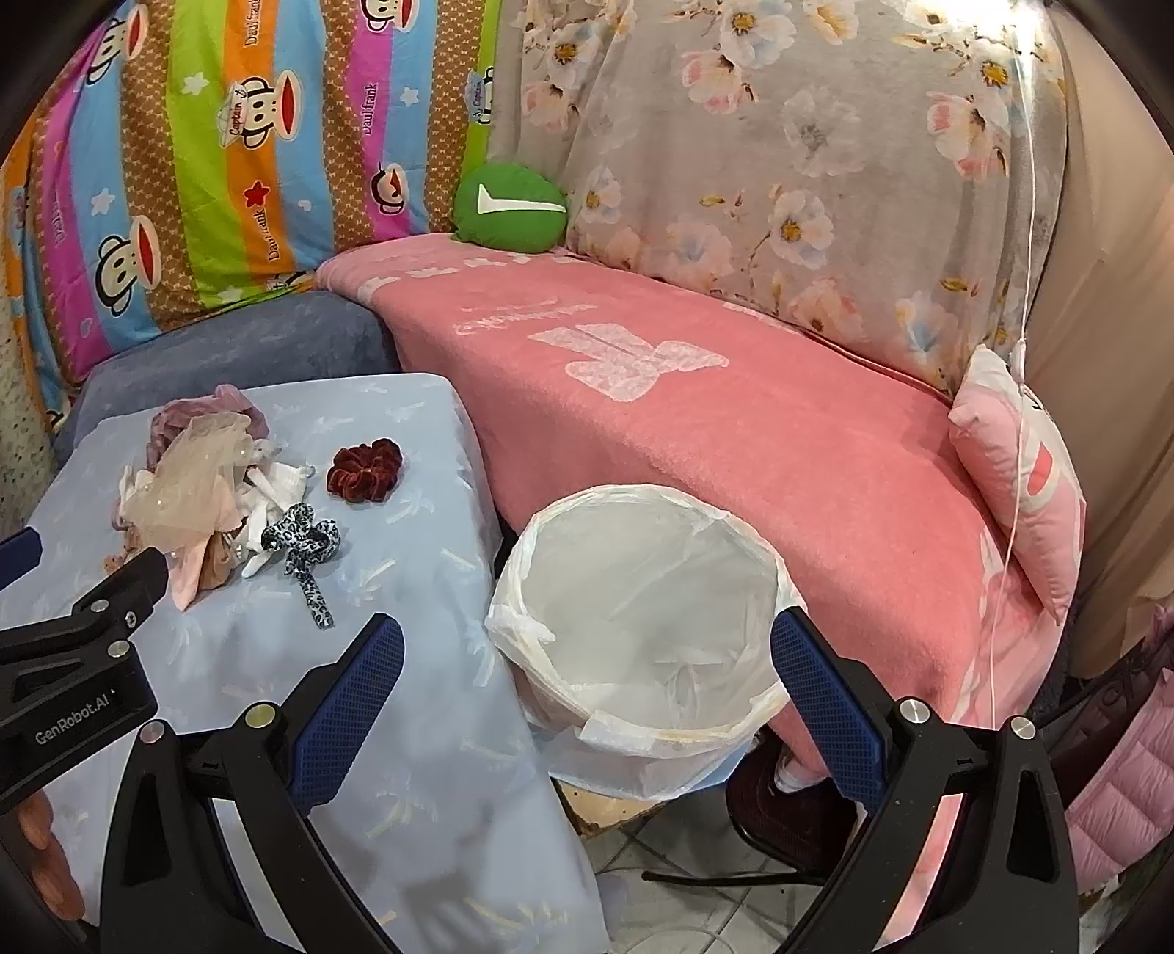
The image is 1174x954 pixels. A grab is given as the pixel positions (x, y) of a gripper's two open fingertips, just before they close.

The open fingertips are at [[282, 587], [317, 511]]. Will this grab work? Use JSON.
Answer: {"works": true}

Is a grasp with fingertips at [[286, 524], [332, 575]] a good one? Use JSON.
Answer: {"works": true}

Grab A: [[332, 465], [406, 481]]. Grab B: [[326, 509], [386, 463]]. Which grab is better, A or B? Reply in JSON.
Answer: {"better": "A", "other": "finger_hits_object"}

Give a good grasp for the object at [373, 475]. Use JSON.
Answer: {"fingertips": [[321, 485], [408, 467]]}

